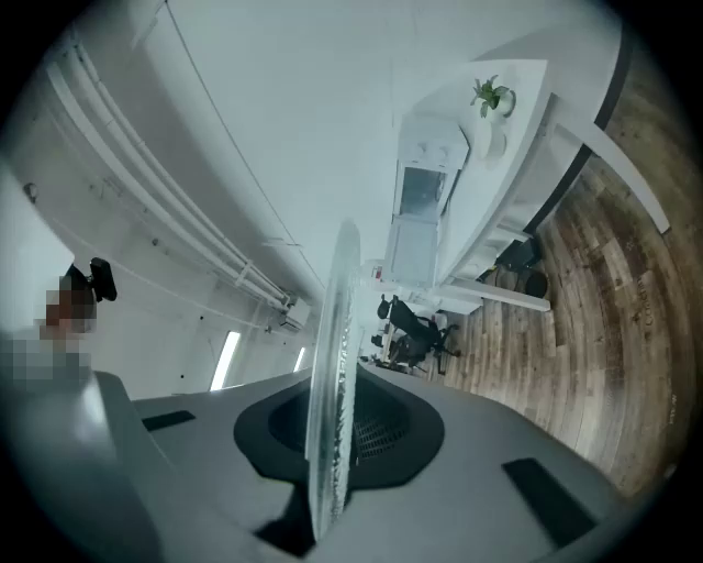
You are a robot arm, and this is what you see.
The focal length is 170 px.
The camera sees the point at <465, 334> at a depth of 63 inches.
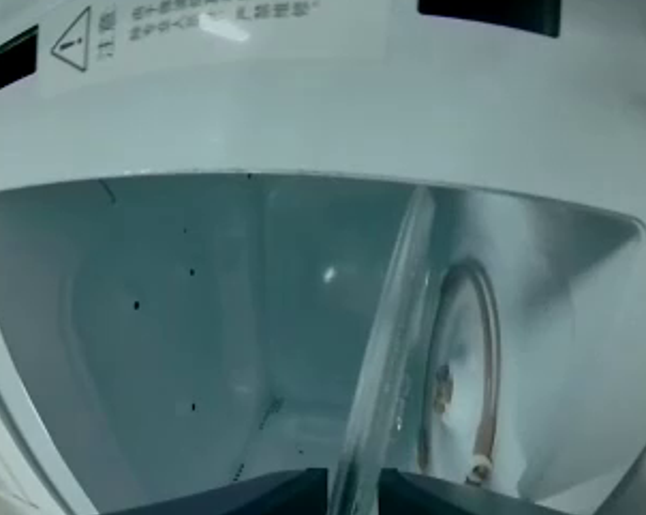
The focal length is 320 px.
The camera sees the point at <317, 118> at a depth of 2 inches.
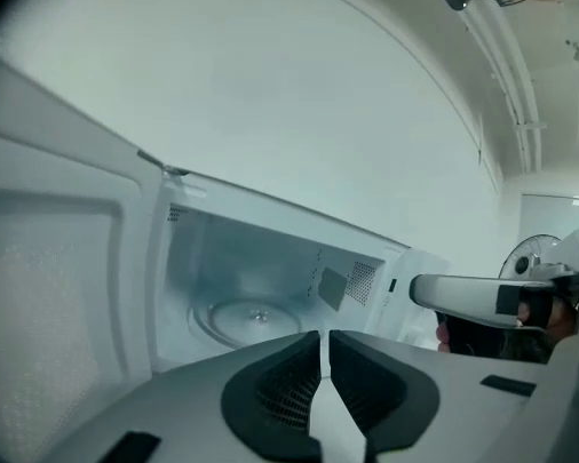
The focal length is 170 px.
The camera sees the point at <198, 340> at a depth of 9 inches.
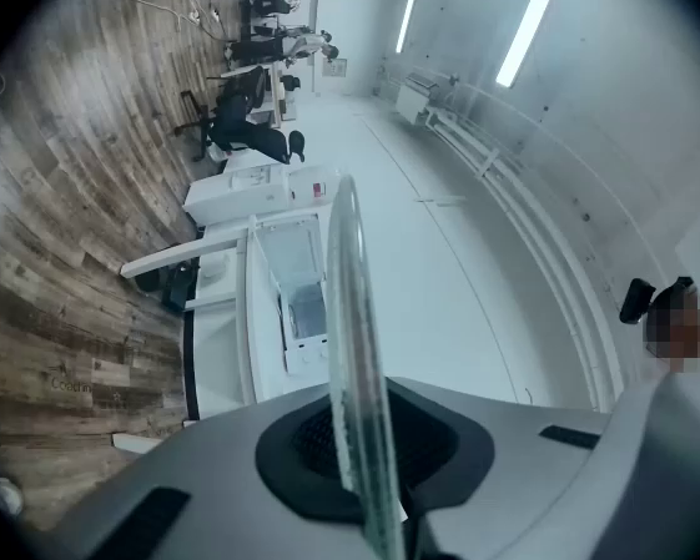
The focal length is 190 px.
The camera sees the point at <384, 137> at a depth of 99 inches.
